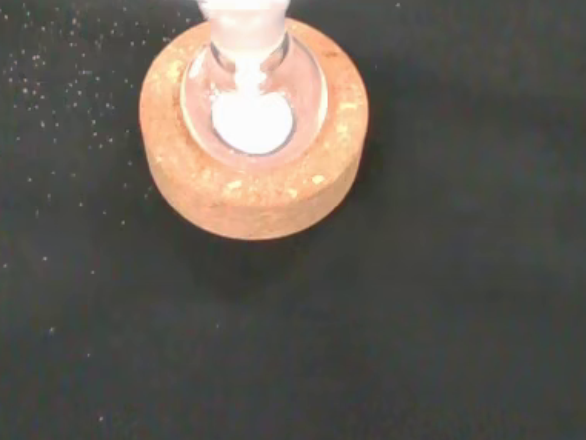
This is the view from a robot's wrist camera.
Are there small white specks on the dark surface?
Yes, small white specks are scattered on the dark surface.
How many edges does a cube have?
A cube has twelve edges.
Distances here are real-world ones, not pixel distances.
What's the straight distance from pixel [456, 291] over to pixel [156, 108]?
Taking depth into account, pixel [456, 291] and pixel [156, 108] are 12.2 cm apart.
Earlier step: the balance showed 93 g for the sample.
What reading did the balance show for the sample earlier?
93 g
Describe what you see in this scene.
A piece of clear glassware sits in a round, tan, cork-like ring on a dark surface. There is something bright white in the glassware, and its top is washed out by glare. Small white specks are scattered on the left side of the surface.
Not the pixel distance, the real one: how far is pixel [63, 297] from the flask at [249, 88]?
Going straight from pixel [63, 297] to the flask at [249, 88] covers 9.4 cm.
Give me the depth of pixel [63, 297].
The camera depth at pixel [63, 297] is 32.1 cm.
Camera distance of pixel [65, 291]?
Pixel [65, 291] has a depth from the camera of 32.2 cm.
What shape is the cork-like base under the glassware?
A round ring
